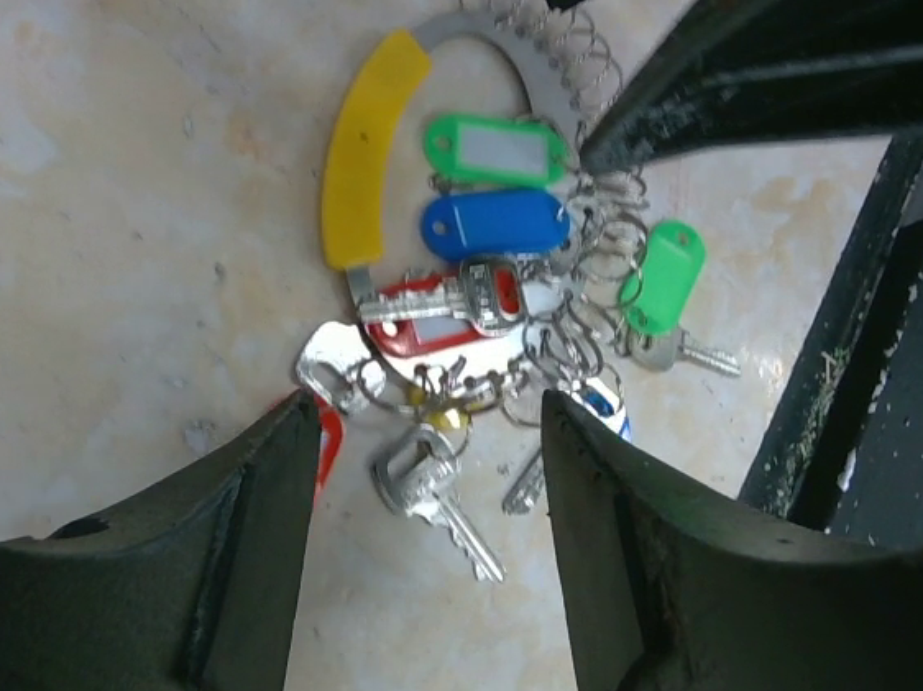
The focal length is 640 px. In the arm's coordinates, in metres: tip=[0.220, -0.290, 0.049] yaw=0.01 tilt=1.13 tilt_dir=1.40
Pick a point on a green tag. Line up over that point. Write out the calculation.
Green tag: at (468, 148)
Going straight down, the gripper lands at: (385, 420)
Gap right in the picture ≈ 0.025 m
Gap up in the picture ≈ 0.087 m
Picture right, in the arm's axes = (cos(yaw), sin(yaw)) = (cos(0.01), sin(0.01)) = (1.000, 0.010)
Picture up, in the arm's axes = (-sin(yaw), cos(yaw)) = (-0.010, 1.000)
Move = gap right × picture right + gap up × picture up = 0.025 × (1.000, 0.010) + 0.087 × (-0.010, 1.000) = (0.024, 0.087) m
Goal = tip + move = (0.220, -0.290) + (0.024, 0.087) = (0.244, -0.203) m
Length of the move = √(0.024² + 0.087²) = 0.090 m
Lined up to begin with (within 0.02 m)? 0.090 ≥ 0.02, so no
